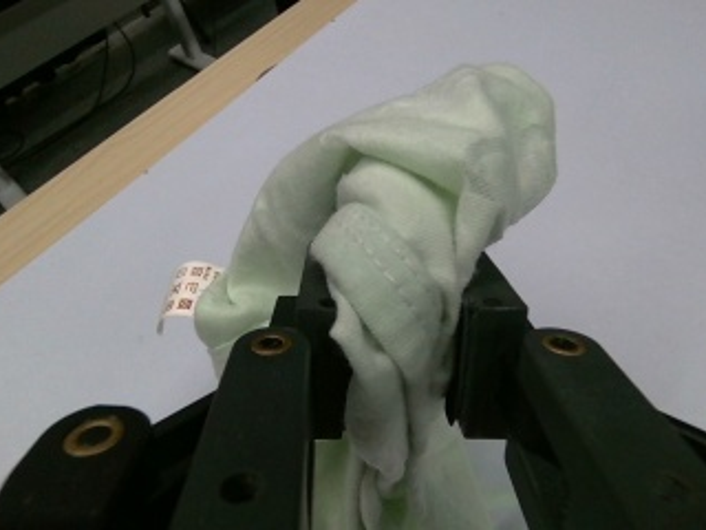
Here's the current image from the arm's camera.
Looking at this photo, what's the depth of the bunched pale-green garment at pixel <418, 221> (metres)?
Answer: 0.085 metres
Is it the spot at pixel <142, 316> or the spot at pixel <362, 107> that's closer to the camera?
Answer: the spot at pixel <142, 316>
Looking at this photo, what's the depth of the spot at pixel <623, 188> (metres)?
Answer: 0.248 metres
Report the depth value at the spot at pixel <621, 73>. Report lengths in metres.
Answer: 0.300 metres
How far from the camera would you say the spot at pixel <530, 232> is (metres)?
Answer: 0.242 metres
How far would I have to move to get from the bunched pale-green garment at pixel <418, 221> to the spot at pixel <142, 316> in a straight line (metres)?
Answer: 0.214 metres
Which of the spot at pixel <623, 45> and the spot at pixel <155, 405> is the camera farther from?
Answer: the spot at pixel <623, 45>
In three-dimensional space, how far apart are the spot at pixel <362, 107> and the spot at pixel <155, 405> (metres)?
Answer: 0.219 metres
